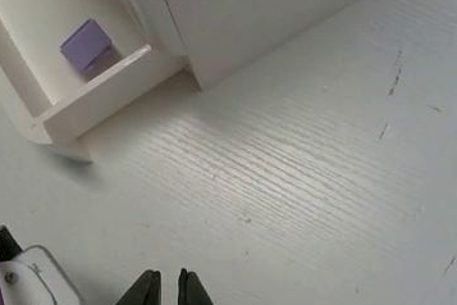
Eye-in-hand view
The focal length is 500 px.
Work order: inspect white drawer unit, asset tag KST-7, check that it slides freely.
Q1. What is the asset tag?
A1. KST-7

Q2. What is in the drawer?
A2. A purple block.

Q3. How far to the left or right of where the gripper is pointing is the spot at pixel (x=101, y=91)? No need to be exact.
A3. Left: 53 mm

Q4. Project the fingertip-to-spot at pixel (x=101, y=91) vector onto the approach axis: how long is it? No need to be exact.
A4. Roughly 191 mm

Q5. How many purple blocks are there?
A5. There is one purple block.

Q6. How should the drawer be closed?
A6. Push its front gently and evenly, keeping the gripper clear of the gap.

